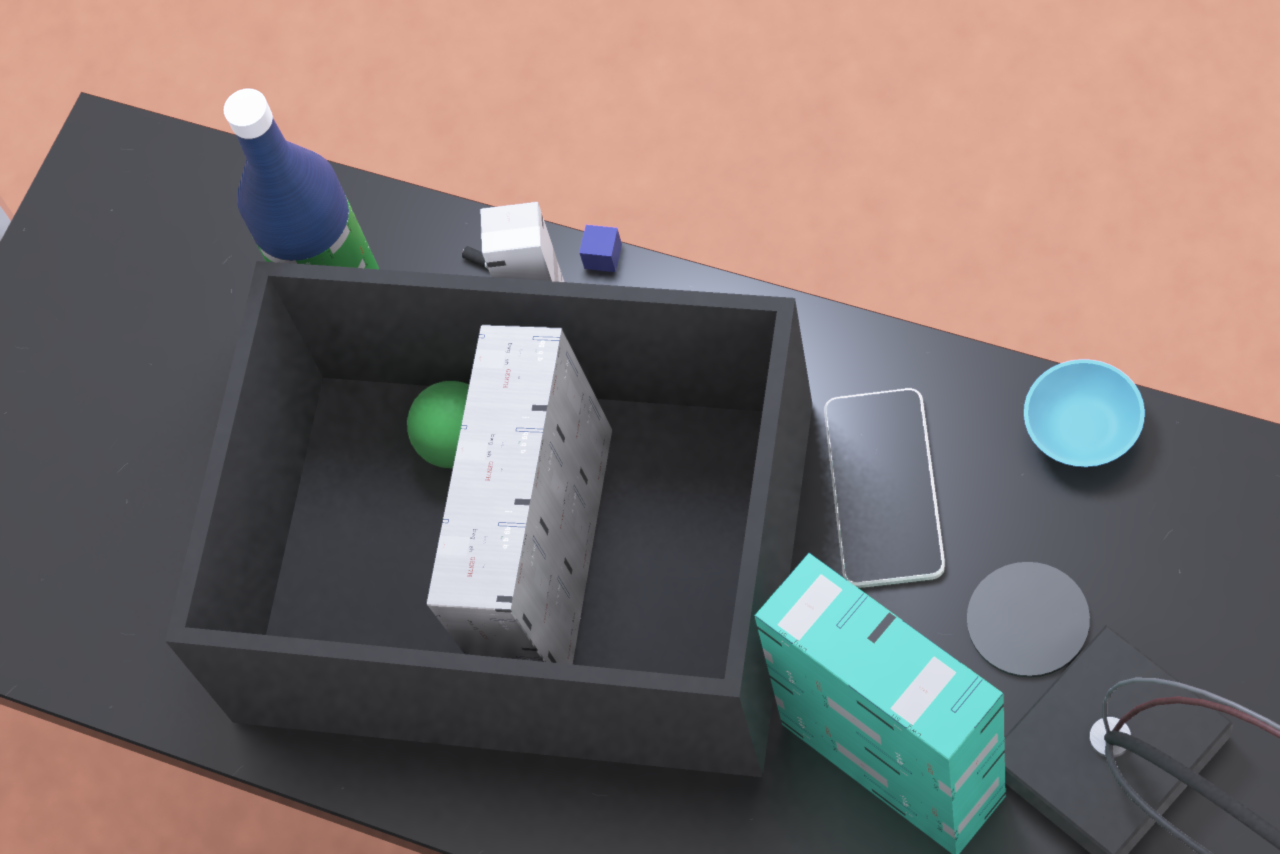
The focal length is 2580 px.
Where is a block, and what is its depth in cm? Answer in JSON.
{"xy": [600, 248], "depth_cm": 203.1}
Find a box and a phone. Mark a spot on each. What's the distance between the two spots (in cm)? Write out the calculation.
Box: at (521, 500), depth ≈ 178.2 cm
Phone: at (883, 488), depth ≈ 192.9 cm
Offset across the image ≈ 26.4 cm
Depth offset = 192.9 - 178.2 = 14.7 cm
Total distance = sqrt(offset across the image^2 + depth offset^2) = sqrt(26.4^2 + 14.7^2) = 30.2 cm
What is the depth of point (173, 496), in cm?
201.5
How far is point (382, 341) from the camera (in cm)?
196.3
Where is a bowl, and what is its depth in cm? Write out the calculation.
Position in the image: (1084, 412)
Edges: (1044, 372), (1124, 452)
Apparent size = sqrt((1124 - 1044)^2 + (452 - 372)^2) = 113 px
Physical size ≈ 8.5 cm
Depth = focal length * physical size / apparent size = 2580 * 8.5 / 113 = 194.1 cm
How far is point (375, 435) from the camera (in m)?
2.011
